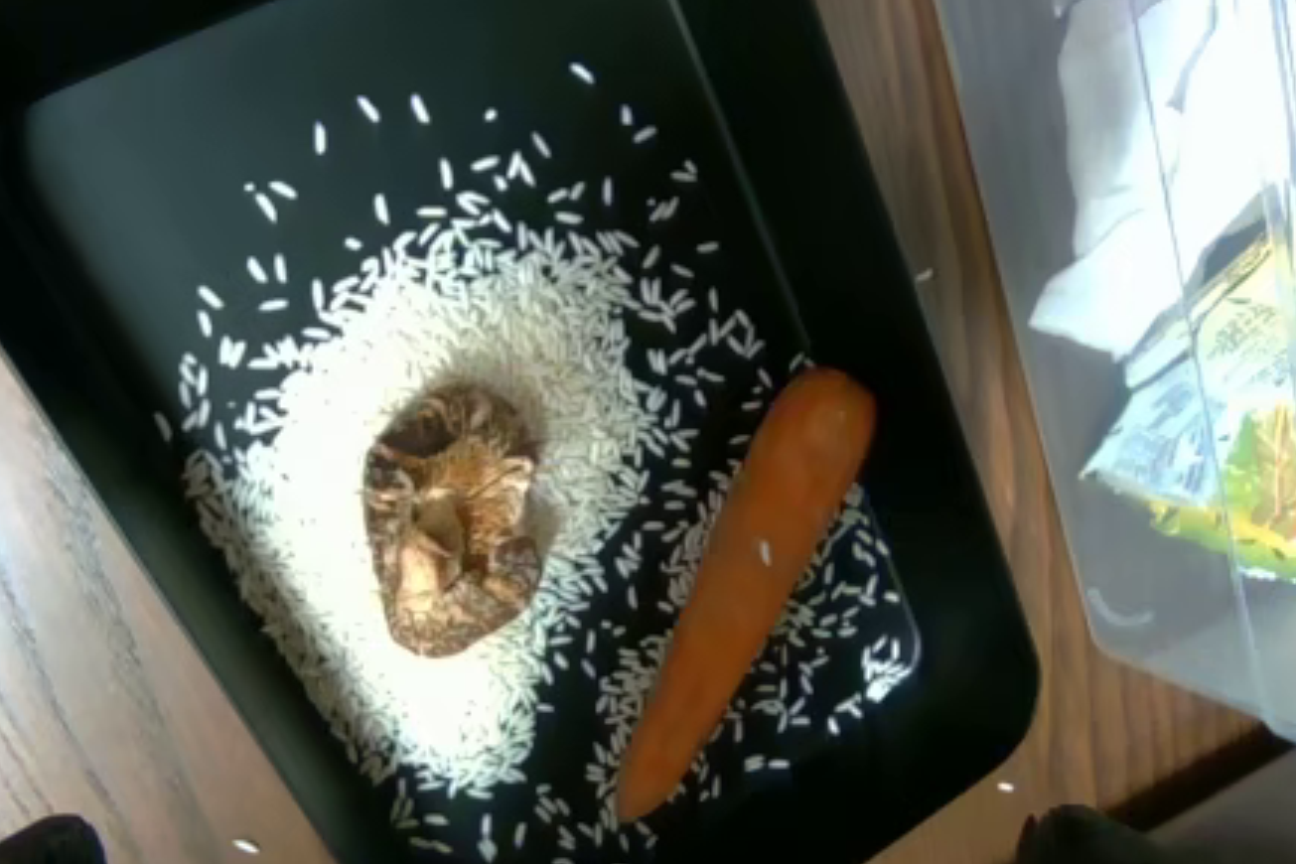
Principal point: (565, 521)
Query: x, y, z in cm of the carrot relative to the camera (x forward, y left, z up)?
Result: (25.1, -6.4, 2.3)
